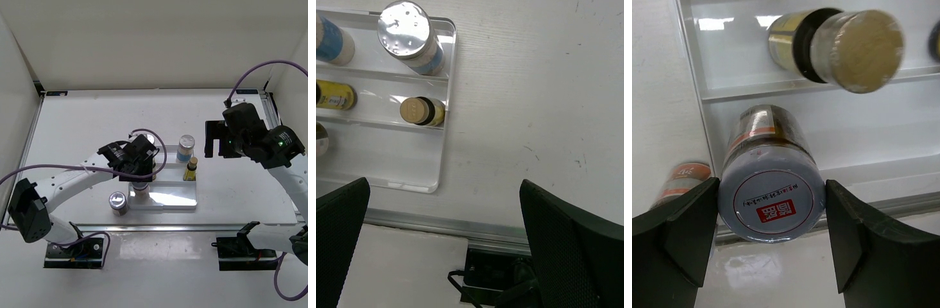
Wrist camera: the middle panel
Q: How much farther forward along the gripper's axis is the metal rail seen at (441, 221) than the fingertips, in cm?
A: 11.8
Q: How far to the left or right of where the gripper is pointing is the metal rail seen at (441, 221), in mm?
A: left: 18
